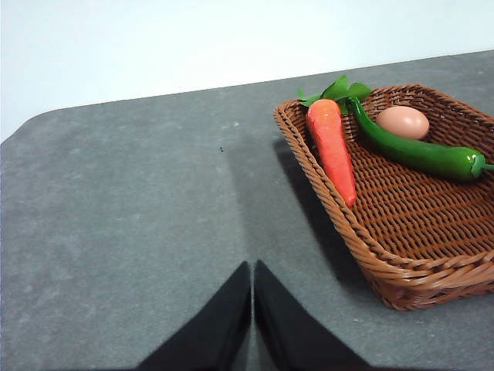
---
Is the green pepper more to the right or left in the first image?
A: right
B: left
A: right

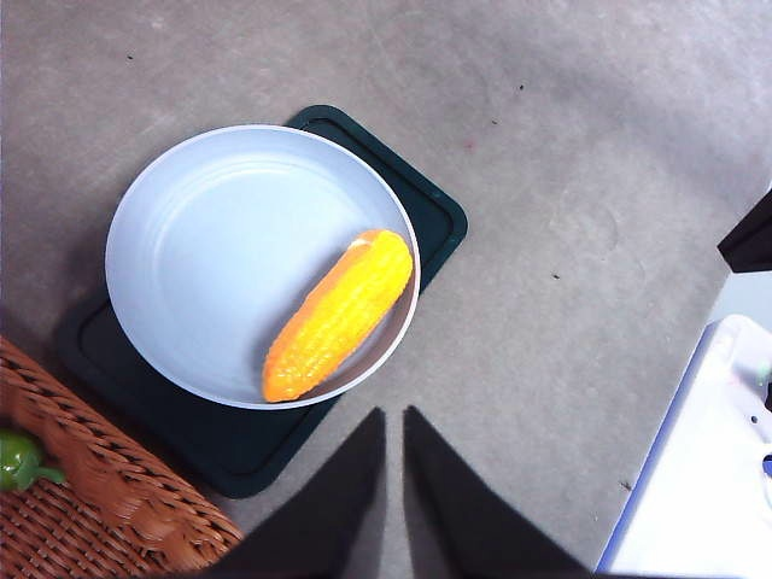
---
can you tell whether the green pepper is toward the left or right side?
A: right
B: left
B: left

